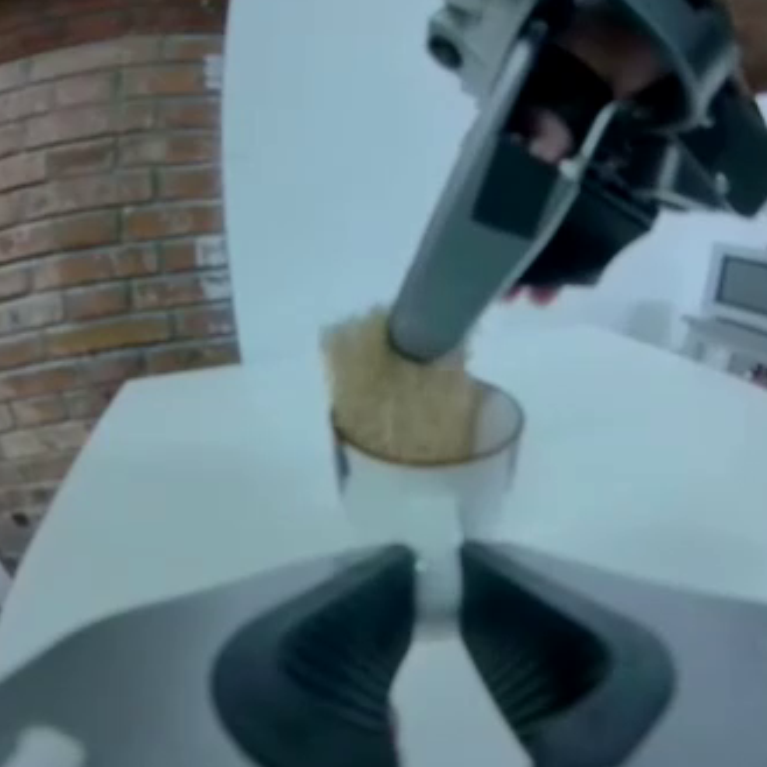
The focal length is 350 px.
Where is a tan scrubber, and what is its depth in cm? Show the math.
Location: (404, 409)
Opposite edges: (329, 385), (479, 385)
Span in pixels = 479 − 329 = 150 px
True span ≈ 5.6 cm
Distance from the camera = focal length × true span ÷ span in pixels = 350 × 5.6 ÷ 150 = 13.1 cm
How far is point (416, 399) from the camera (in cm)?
12.8
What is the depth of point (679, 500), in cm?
21.1
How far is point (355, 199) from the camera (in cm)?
42.1
